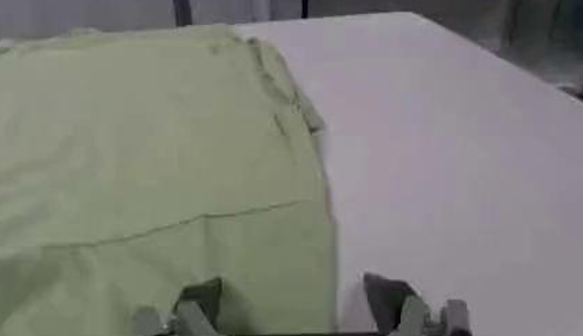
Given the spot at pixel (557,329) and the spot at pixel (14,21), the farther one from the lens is the spot at pixel (14,21).
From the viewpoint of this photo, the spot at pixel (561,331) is 0.19 m away.
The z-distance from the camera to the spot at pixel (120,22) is 1.80 m.
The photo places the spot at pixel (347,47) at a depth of 0.44 m.
